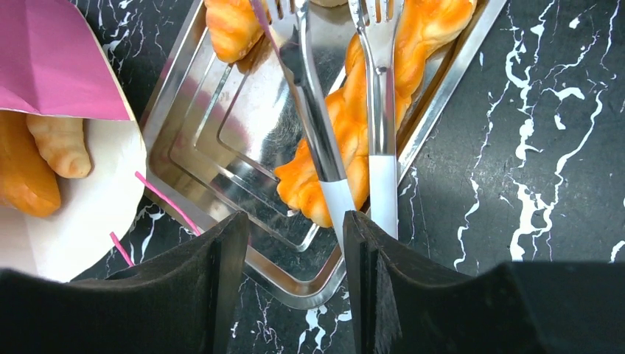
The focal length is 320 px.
lateral move to align with the paper bag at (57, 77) (mm; positive means right)	-178
forward gap from fingertips along the gripper's axis to the braided loaf at (435, 18) (mm)	143
forward gap from fingertips along the gripper's axis to the paper bag (mm)	129
the tray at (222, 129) lateral offset from jaws (mm; positive means right)	-76
